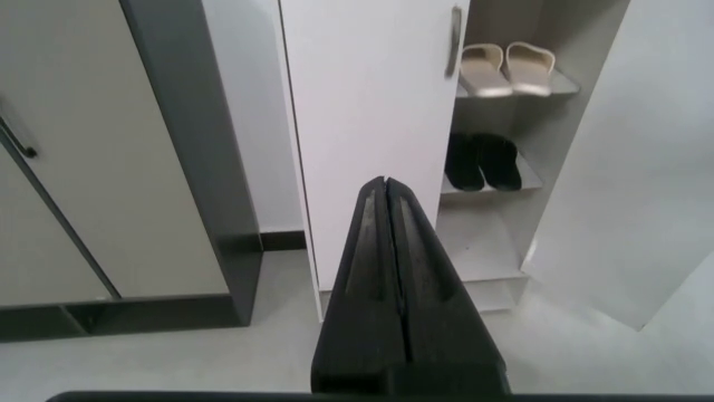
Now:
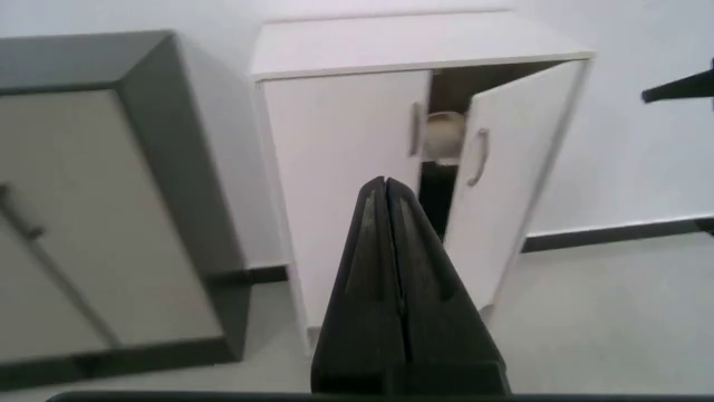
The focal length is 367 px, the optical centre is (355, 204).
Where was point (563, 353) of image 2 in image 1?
[609, 339]
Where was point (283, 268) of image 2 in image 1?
[300, 234]
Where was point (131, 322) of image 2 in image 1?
[132, 271]
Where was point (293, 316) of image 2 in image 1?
[308, 283]
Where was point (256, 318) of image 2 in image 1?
[267, 285]
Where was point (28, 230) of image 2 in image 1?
[23, 148]
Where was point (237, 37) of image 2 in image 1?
out of view
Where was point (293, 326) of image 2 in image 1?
[307, 294]
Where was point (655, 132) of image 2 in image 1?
out of view
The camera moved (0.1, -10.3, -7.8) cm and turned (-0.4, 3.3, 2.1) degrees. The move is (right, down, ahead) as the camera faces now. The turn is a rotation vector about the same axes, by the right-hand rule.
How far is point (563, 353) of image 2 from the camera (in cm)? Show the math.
In image 1: (609, 339)
Lens distortion: small
With the camera's turn undone = (609, 339) rotated by (0.4, -3.3, -2.1) degrees = (583, 323)
Disparity in y = 323 - 353 = -30 px
Pixels from centre = 323 - 204 = 119 px
Depth = (focal length * move down - pixels from centre * move ahead) / disparity = (367 * (-10.3) - 119 * (-7.8)) / (-30) = (-3780.1 - (-928.2)) / (-30) = -2851.9 / (-30) = 95.1 cm
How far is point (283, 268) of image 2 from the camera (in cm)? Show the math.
In image 1: (300, 234)
Lens distortion: small
With the camera's turn undone = (300, 234) rotated by (0.4, -3.3, -2.1) degrees = (279, 234)
Disparity in y = 234 - 268 = -34 px
Pixels from centre = 234 - 204 = 30 px
Depth = (focal length * move down - pixels from centre * move ahead) / disparity = (367 * (-10.3) - 30 * (-7.8)) / (-34) = (-3780.1 - (-234)) / (-34) = -3546.1 / (-34) = 104.3 cm
